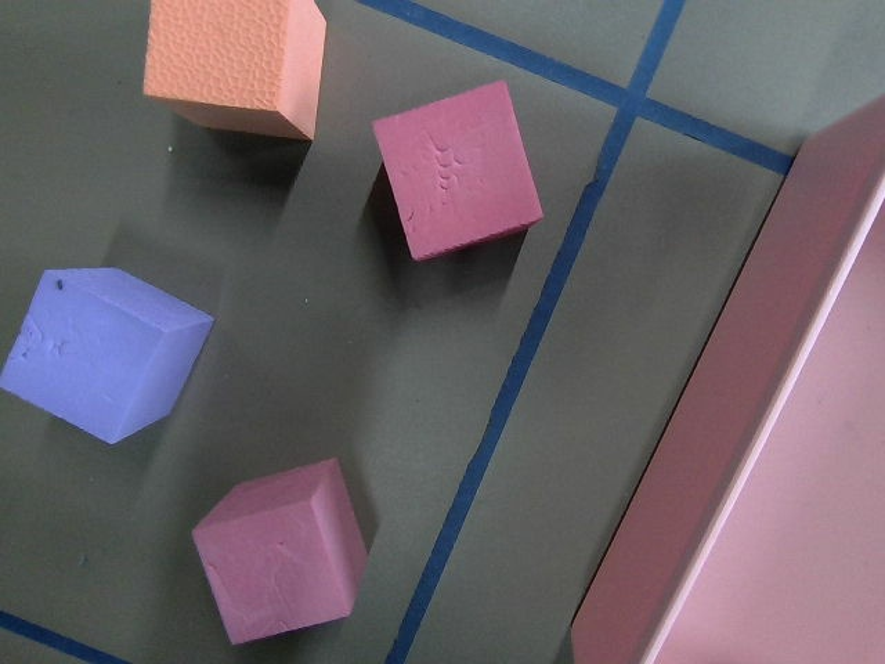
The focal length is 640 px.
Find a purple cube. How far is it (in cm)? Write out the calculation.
Pixel: (105, 349)
Opposite edges: (28, 313), (180, 389)
Span in pixels = √((180 − 28)² + (389 − 313)²) = 170 px
Physical span ≈ 7.9 cm
Depth = focal length × physical span ÷ span in pixels = 640 × 7.9 ÷ 170 = 29.7 cm
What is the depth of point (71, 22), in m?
0.33
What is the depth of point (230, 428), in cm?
34.8
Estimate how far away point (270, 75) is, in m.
0.27
